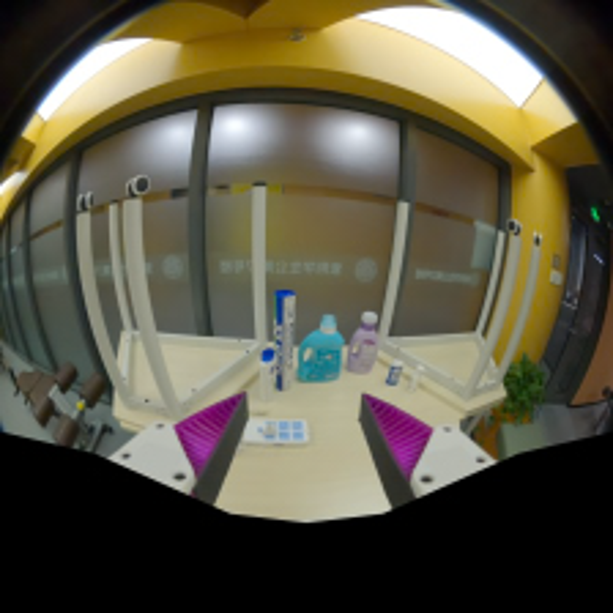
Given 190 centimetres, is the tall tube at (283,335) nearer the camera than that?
Yep.
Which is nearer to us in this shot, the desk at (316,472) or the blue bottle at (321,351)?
The desk.
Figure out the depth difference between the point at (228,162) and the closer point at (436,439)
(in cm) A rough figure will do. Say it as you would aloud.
Eighty-one centimetres.
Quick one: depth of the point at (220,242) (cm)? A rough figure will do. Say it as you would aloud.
One hundred five centimetres.
